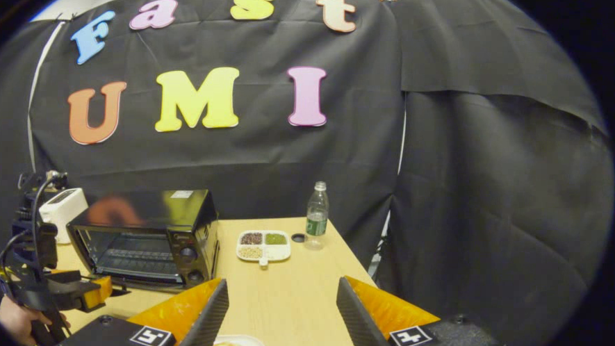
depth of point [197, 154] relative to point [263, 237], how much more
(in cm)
21.6 centimetres
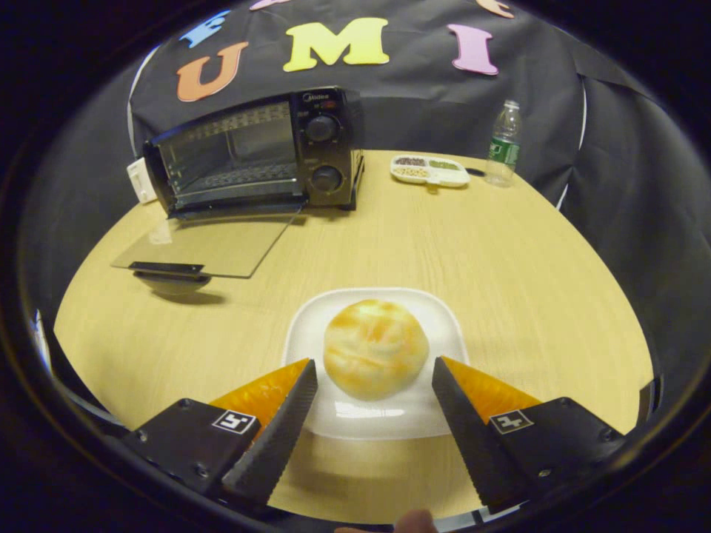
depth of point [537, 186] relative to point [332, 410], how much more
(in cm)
50.0 centimetres
